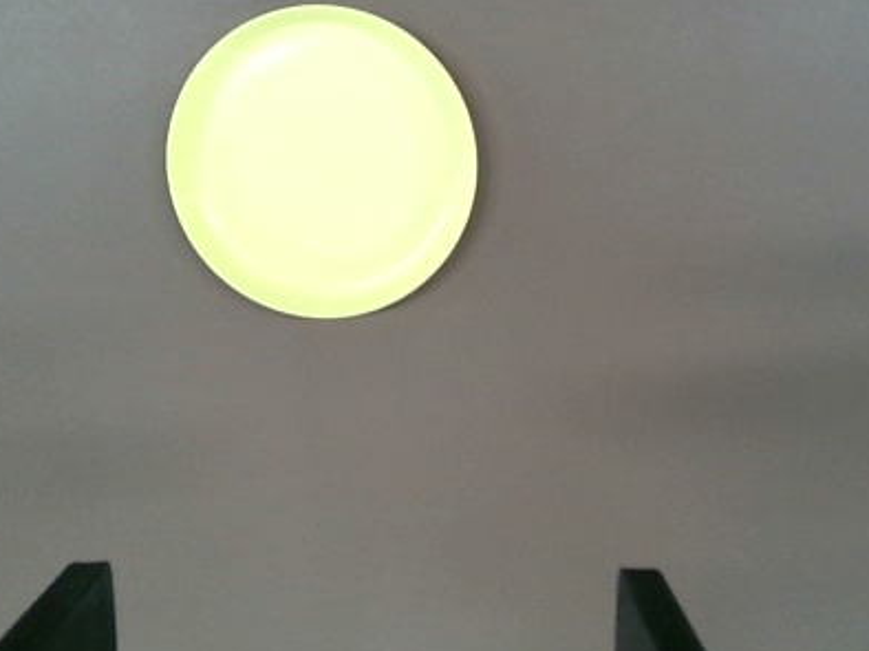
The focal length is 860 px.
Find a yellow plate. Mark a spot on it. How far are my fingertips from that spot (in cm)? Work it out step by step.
Where the fingertips would meet: at (375, 590), depth: about 16.4 cm
Yellow plate: at (320, 144), depth: about 51.6 cm
Ahead = object depth - fingertip depth = 51.6 - 16.4 = 35.2 cm
Right of the fingertips: about -5.6 cm
Down from the fingertips: about -14.1 cm
Straight-line distance = sqrt(ahead^2 + right^2 + down^2) = sqrt(35.2^2 + (-5.6)^2 + (-14.1)^2) = 38.3 cm
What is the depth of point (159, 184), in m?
0.533
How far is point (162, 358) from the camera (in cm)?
55.6
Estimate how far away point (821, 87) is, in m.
0.504
